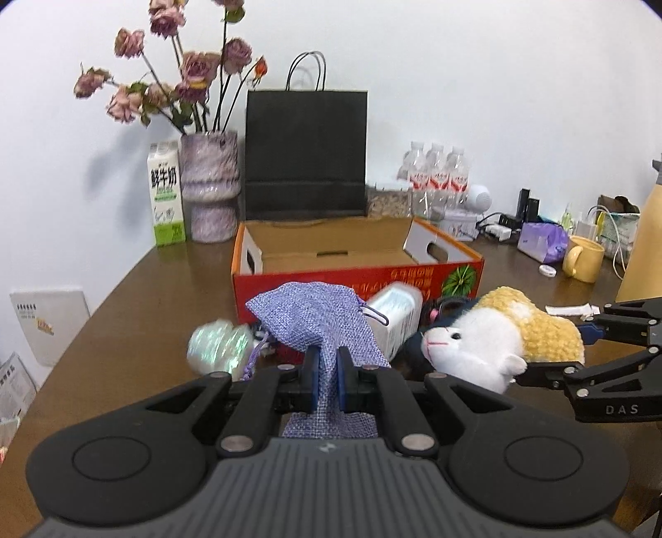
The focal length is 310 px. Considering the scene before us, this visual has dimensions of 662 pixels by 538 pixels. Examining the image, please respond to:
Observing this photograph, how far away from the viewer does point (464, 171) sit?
741mm

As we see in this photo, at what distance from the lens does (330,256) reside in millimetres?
578

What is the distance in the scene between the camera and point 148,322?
36.2 cm

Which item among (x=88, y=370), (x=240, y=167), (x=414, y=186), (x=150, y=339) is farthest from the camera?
(x=414, y=186)

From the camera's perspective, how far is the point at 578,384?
0.134 m

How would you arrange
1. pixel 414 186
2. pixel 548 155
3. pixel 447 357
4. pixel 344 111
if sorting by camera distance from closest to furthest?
pixel 447 357
pixel 344 111
pixel 414 186
pixel 548 155

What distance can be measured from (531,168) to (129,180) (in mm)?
1198

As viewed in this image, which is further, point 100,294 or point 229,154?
point 100,294

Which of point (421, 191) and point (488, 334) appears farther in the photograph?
point (421, 191)

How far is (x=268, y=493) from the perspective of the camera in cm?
4.4

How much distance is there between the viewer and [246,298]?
338mm

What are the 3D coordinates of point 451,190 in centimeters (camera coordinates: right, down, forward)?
(32.4, -22.6, 74.7)

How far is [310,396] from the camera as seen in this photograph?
3.62 inches

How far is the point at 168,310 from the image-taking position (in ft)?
1.283

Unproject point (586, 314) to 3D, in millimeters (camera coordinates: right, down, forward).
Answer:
(415, 61, 364)

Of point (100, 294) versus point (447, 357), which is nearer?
point (447, 357)

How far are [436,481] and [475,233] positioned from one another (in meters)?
0.761

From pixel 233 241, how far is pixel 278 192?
147 millimetres

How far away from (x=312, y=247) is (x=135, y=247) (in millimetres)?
524

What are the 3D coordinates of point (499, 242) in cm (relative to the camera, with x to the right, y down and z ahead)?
(44.7, -9.0, 71.8)

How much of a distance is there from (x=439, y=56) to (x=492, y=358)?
82.8 cm

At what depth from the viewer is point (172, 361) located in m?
0.297

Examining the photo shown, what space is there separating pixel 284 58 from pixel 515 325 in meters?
0.736
